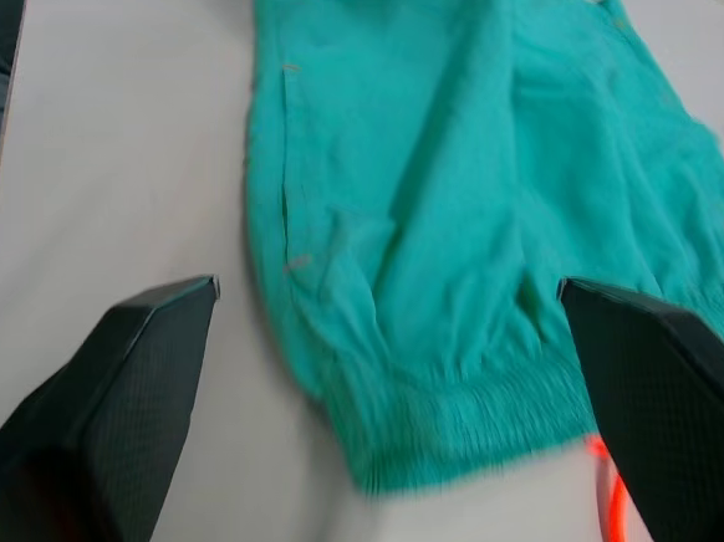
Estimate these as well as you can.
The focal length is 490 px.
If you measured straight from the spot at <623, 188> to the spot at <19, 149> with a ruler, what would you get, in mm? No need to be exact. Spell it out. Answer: two hundred seventy-two millimetres
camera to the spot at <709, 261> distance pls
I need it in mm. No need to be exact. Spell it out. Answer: two hundred thirty-eight millimetres
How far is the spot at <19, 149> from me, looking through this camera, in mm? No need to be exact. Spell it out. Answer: one hundred ninety-four millimetres
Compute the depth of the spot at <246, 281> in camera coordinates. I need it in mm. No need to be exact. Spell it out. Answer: one hundred eighty-two millimetres
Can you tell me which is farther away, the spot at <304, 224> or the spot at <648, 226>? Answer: the spot at <648, 226>
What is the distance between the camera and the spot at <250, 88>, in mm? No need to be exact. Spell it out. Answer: two hundred forty-eight millimetres
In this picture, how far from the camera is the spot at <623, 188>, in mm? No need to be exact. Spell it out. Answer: two hundred thirty-nine millimetres
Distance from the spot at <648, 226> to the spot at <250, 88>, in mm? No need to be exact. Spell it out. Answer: two hundred eleven millimetres
